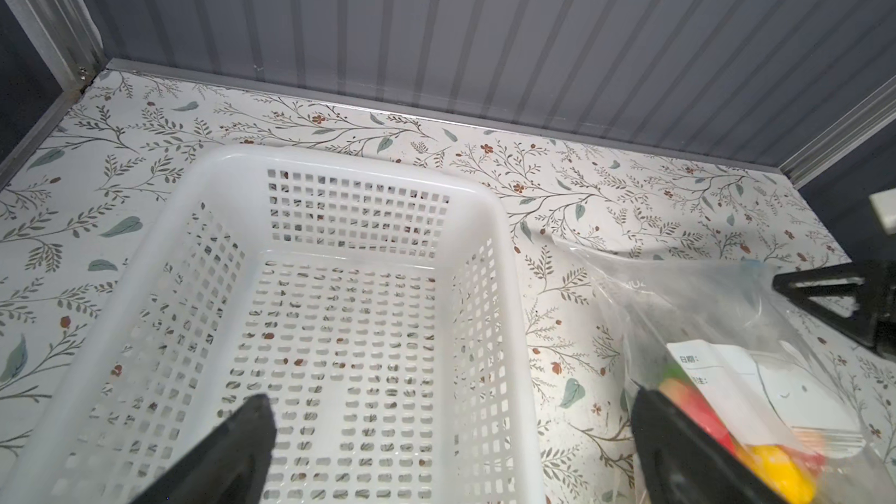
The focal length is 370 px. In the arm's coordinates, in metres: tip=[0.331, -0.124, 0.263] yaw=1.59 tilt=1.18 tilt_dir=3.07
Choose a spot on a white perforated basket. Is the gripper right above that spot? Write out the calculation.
White perforated basket: pixel (327, 159)
Where the gripper would land: (376, 498)
Error right in the image ≈ -0.078 m
Error up in the image ≈ 0.215 m
Image right, in the arm's axes = (cos(yaw), sin(yaw)) = (cos(1.59), sin(1.59)) = (-0.019, 1.000)
Image up, in the arm's axes = (-sin(yaw), cos(yaw)) = (-1.000, -0.019)
Move = error right · image right + error up · image up = -0.078 · (-0.019, 1.000) + 0.215 · (-1.000, -0.019) = (-0.214, -0.082) m
Target = tip + move = (0.331, -0.124) + (-0.214, -0.082) = (0.117, -0.206) m
Distance to move = √((-0.214)² + (-0.082)²) = 0.229 m
Lined up (within 0.02 m)? 0.229 ≥ 0.02, so no
